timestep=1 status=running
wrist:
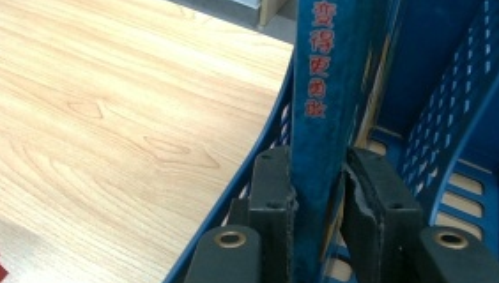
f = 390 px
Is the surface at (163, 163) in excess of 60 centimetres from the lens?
nope
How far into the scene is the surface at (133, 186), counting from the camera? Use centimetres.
26
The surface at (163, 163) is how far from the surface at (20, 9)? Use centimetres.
24
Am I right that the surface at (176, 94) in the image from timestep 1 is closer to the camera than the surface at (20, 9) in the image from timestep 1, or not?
yep
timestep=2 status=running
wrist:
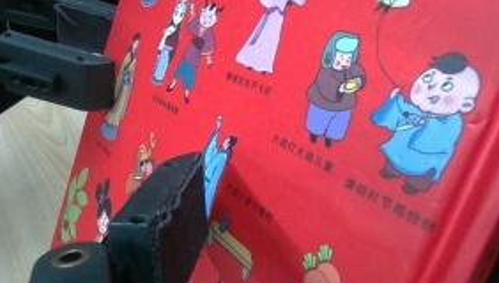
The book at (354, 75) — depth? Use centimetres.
7
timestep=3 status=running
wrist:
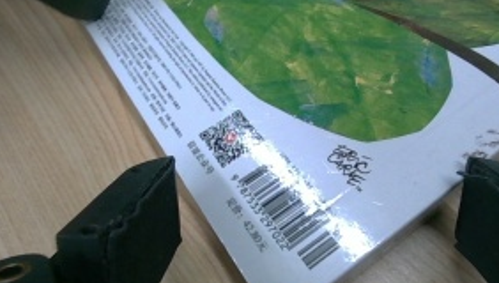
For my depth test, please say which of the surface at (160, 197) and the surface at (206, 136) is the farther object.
surface at (206, 136)
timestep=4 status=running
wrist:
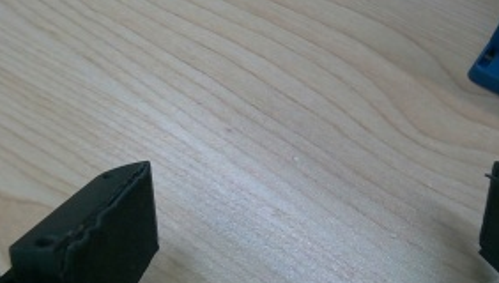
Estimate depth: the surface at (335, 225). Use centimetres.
11
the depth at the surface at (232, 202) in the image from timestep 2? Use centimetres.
9
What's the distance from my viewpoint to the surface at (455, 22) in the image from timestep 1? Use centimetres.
25
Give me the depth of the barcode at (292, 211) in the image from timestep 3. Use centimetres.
9
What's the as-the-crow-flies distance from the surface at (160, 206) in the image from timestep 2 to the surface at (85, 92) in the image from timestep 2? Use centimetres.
11
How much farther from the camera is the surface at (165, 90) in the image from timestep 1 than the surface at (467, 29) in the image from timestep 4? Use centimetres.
19
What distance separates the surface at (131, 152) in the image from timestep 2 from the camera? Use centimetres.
15
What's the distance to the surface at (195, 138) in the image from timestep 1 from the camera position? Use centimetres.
30
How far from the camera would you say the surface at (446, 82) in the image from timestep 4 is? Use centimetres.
13
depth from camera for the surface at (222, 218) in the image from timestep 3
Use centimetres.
9
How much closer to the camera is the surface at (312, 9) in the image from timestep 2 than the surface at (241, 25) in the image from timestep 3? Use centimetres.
5
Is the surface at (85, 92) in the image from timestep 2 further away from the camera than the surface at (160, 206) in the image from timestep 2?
yep
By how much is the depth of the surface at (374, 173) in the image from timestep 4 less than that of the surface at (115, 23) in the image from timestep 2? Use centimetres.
7
